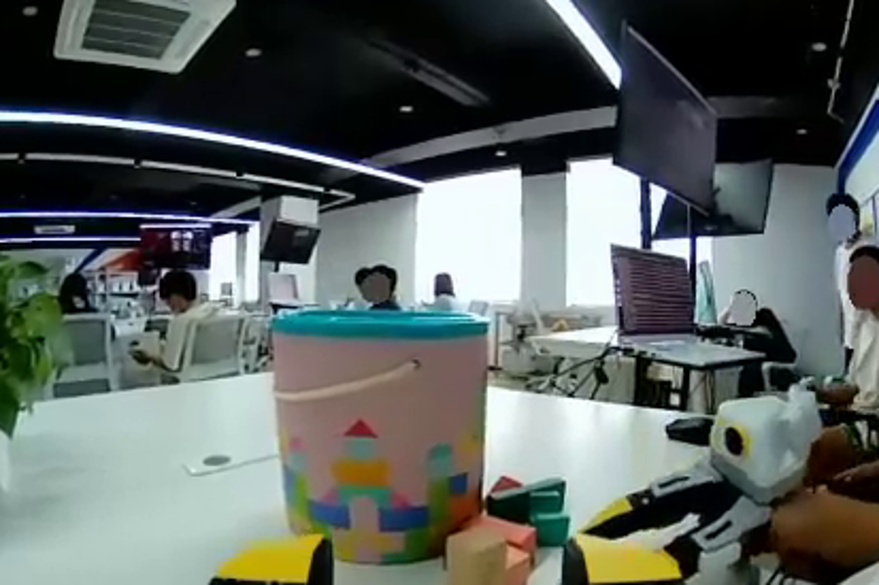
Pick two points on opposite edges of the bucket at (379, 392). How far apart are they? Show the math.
Physical size ≈ 17.1 cm
Edge pixels: (279, 437), (482, 437)
Size in pixels = 482 - 279 = 203 px
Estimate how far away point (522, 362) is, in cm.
461.0
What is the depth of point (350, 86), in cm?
349.1
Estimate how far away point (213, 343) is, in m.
2.476
